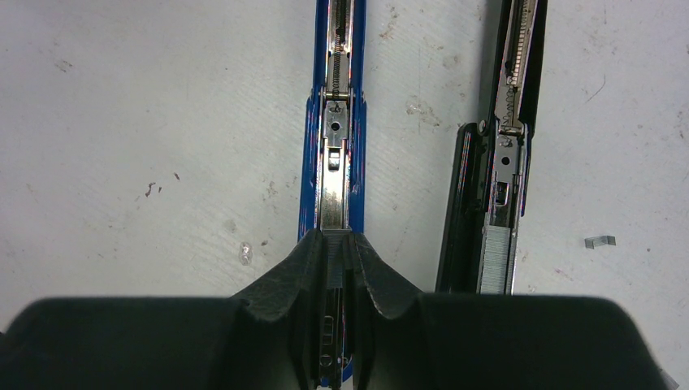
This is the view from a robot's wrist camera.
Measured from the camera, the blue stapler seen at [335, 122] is 166 mm away.
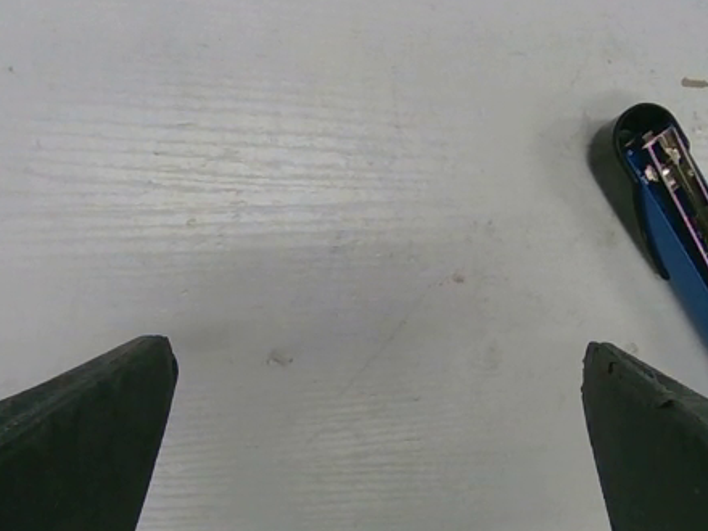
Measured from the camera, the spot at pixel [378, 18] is 250 mm away.
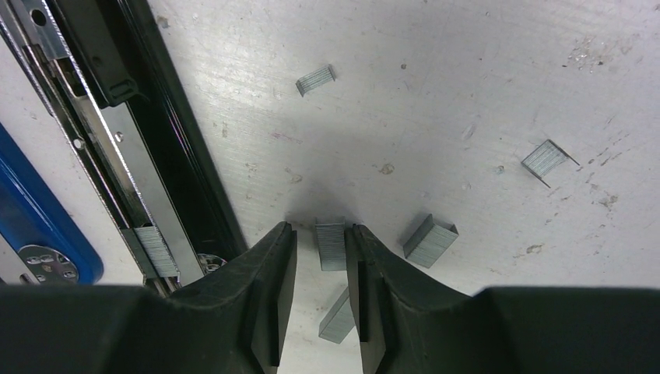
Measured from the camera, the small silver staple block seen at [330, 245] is 153 mm away.
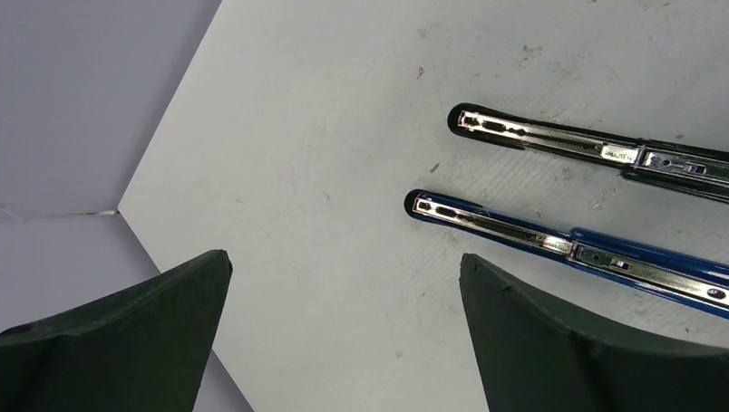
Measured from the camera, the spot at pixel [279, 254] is 473 mm away.
